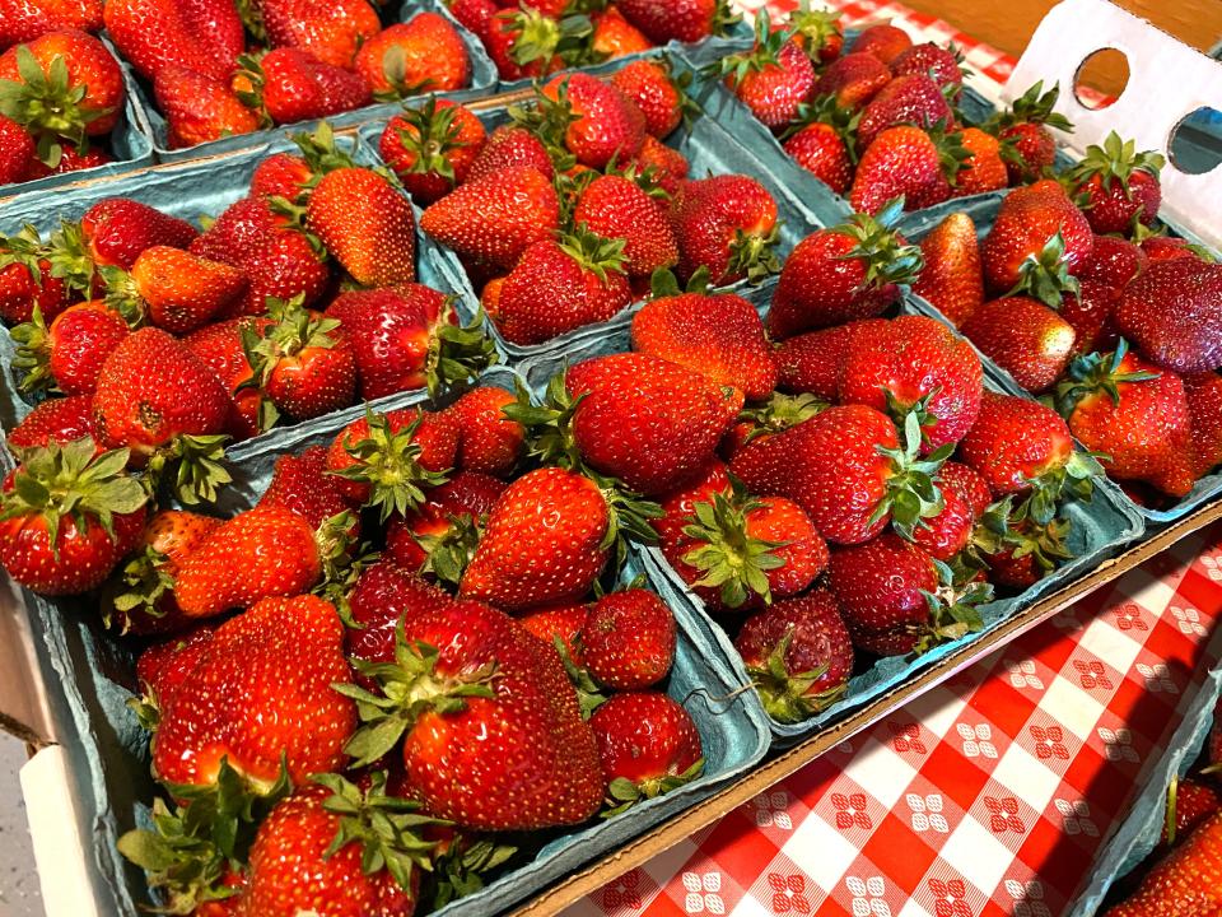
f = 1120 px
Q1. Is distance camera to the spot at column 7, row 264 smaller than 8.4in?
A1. no

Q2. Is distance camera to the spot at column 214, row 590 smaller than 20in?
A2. yes

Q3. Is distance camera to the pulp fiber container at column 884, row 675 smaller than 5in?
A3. no

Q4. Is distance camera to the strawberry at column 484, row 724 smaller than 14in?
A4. yes

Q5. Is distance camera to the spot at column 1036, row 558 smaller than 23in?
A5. yes

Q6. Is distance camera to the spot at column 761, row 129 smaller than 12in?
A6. no

